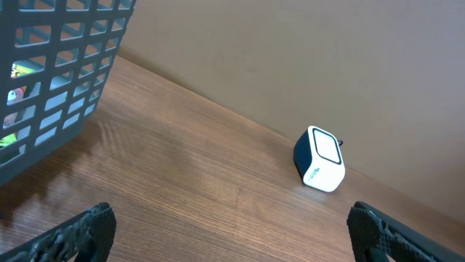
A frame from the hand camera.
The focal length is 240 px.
what correction lines the end effector up with the grey plastic basket seen at (76,20)? horizontal and vertical
0.117 metres left, then 0.070 metres up

How far is the grey plastic basket seen at (76,20) in front of your fingers, counting only the direction they point?
0.124 metres

